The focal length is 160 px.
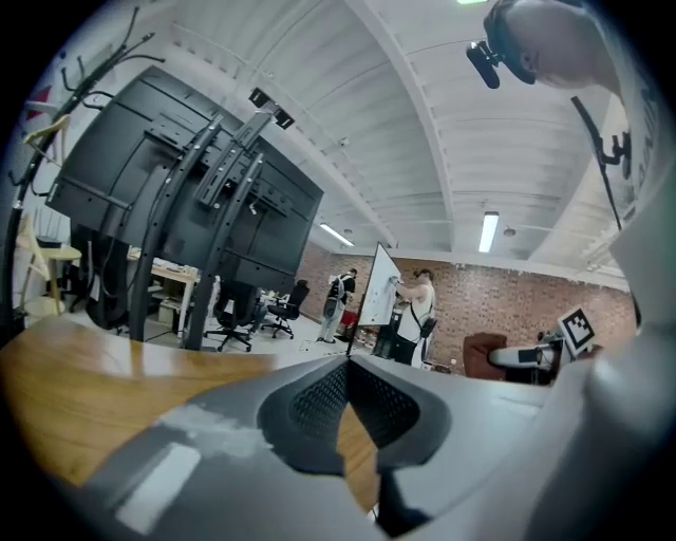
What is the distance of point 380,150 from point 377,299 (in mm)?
1740

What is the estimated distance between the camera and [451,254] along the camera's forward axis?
2912 millimetres

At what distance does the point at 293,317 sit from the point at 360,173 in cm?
258.3

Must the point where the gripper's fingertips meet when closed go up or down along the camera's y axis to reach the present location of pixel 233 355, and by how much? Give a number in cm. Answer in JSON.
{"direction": "down", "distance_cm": 23.2}

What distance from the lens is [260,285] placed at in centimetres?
68.3

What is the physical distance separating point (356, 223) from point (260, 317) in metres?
2.619

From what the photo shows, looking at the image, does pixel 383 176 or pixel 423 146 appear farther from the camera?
pixel 383 176

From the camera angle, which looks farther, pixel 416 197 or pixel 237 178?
pixel 416 197

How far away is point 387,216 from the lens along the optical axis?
286.5 cm

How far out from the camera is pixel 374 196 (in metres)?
2.461

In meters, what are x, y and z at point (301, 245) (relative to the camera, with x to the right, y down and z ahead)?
(-0.217, -0.161, 0.857)

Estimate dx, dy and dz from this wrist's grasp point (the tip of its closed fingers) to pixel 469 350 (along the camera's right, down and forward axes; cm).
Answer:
(19.8, 6.8, 9.3)

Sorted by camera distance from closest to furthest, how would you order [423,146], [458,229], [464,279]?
1. [423,146]
2. [458,229]
3. [464,279]

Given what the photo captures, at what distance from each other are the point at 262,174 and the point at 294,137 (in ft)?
5.594

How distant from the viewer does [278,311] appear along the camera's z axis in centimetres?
258.5

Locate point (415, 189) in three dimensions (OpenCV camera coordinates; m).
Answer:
(1.043, -1.196, 1.976)

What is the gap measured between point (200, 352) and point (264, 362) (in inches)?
8.85

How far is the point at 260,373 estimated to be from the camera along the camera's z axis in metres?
0.433

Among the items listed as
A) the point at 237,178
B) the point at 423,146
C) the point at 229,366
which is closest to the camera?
the point at 229,366

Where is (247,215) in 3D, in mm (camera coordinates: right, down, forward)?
(-404, -260, 614)

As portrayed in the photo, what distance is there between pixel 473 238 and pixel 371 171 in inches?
83.46

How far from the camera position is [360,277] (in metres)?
3.969

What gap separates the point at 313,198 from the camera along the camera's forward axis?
0.880m

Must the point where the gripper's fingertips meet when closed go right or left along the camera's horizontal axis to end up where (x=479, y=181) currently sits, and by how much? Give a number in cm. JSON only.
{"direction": "right", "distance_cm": 162.7}

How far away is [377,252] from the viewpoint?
152.8cm

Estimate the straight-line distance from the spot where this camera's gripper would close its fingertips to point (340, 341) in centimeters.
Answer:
335.2

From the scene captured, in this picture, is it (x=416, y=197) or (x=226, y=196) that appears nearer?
(x=226, y=196)
